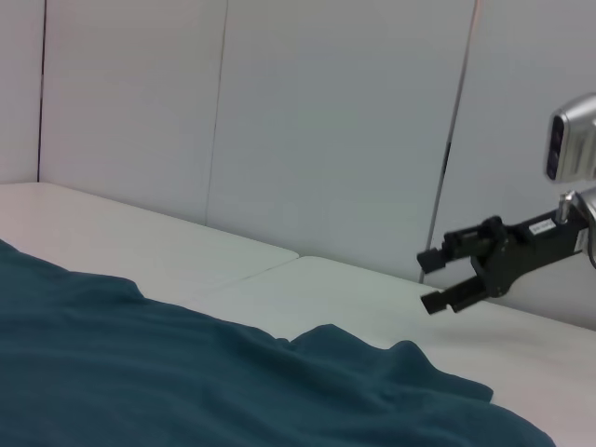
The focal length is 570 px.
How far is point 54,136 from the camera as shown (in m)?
1.116

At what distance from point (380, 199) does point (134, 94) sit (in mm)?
490

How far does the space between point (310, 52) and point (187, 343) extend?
526 millimetres

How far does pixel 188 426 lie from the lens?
1.298 feet

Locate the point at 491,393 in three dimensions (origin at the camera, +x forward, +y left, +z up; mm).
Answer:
(500, -174, -145)

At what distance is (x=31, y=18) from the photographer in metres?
1.053

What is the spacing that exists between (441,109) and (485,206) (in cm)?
14.8

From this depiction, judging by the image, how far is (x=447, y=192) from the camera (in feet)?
2.660

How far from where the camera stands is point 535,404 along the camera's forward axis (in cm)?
51.3

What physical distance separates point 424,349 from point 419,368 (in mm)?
87

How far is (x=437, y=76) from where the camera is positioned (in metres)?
0.792

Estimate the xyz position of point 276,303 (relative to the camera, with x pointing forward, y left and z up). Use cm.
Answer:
(67.1, 1.9, -9.0)

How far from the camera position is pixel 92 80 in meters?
1.058

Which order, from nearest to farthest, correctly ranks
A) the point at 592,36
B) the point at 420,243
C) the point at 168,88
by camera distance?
the point at 592,36 < the point at 420,243 < the point at 168,88

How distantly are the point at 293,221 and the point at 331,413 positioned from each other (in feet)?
1.694

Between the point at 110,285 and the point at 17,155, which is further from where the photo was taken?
the point at 17,155

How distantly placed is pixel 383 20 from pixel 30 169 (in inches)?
28.96

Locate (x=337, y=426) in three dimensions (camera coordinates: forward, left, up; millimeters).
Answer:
(418, -33, -146)

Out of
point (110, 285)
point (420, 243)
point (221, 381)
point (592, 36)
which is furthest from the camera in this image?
point (420, 243)

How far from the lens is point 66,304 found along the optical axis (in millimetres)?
566

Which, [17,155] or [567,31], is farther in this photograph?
[17,155]

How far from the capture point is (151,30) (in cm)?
98.7

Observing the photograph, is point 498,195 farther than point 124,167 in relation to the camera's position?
No
